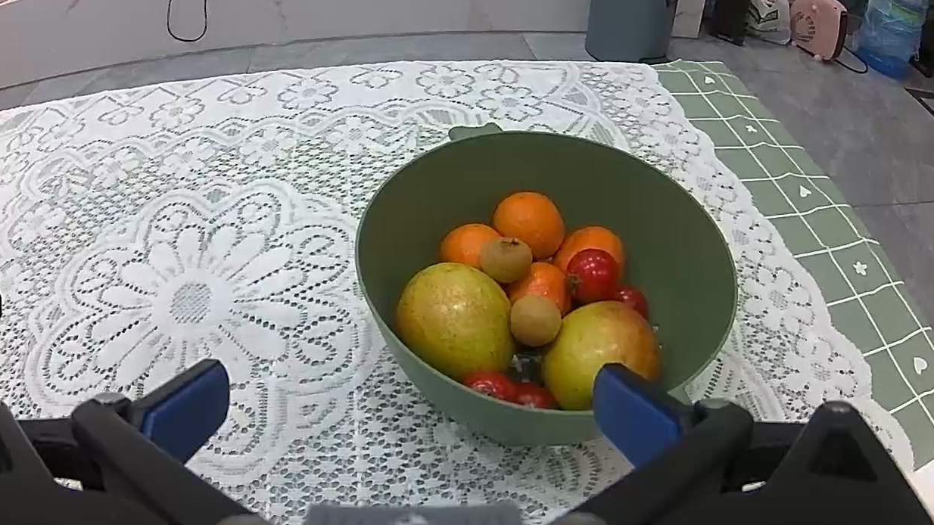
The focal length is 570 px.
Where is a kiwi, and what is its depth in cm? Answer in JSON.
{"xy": [503, 256], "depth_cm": 30.1}
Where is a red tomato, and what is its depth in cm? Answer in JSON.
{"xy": [592, 270], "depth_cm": 29.5}
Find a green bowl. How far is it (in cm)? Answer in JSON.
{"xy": [680, 259], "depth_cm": 30.7}
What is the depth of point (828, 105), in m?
1.380
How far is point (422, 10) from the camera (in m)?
1.560
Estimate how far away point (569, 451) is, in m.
0.278
